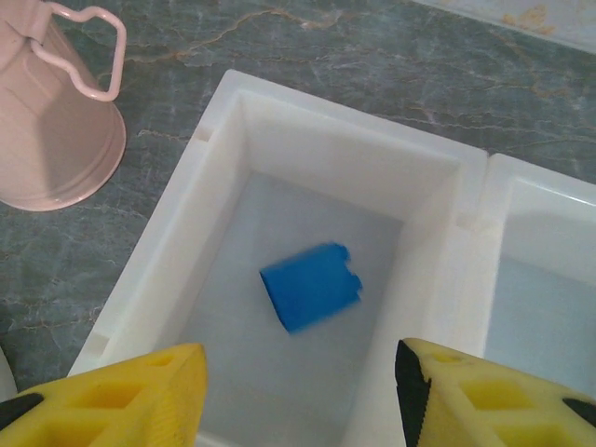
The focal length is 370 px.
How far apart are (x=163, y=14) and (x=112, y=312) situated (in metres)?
0.239

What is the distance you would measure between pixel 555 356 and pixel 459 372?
17.8 cm

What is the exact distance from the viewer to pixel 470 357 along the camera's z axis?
79 millimetres

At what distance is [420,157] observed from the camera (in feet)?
0.515

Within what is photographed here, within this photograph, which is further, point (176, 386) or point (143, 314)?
point (143, 314)

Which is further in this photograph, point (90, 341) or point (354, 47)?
point (354, 47)

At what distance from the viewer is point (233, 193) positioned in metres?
0.203

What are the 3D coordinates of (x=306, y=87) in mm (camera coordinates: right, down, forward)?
(9, -96, 256)

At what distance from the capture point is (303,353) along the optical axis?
198mm

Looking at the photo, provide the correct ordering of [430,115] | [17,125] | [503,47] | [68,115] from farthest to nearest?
[503,47] → [430,115] → [68,115] → [17,125]

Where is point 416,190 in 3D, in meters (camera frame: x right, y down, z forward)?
(0.060, -0.017, 0.179)

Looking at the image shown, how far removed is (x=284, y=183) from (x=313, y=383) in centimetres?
11.4

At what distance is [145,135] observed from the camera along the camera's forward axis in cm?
23.9

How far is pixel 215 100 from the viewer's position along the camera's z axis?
158 millimetres

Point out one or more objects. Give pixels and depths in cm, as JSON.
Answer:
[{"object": "bin", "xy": [224, 122], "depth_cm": 15.6}]

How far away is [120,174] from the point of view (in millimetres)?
229

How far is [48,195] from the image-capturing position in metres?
0.206

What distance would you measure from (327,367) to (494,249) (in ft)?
0.346
